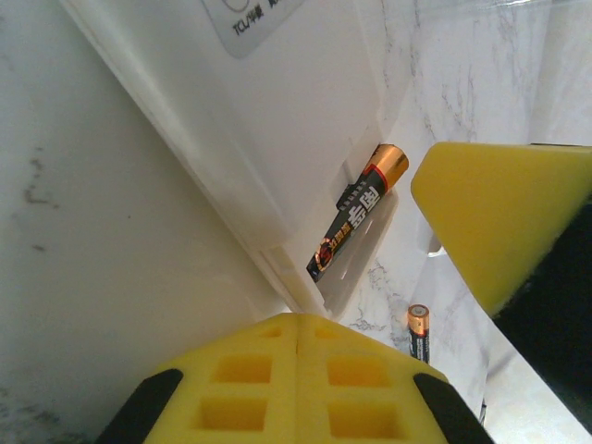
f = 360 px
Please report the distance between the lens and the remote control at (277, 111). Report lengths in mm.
61 mm or so.
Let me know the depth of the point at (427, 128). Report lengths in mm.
It's 175 mm away.
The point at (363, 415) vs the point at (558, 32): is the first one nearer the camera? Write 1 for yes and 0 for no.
1
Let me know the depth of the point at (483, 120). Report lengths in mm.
Approximately 277 mm.
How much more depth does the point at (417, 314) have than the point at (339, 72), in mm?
The gap is 112 mm.
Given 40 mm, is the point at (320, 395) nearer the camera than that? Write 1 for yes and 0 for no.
0
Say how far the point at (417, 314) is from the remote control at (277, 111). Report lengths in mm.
That's roughly 157 mm.
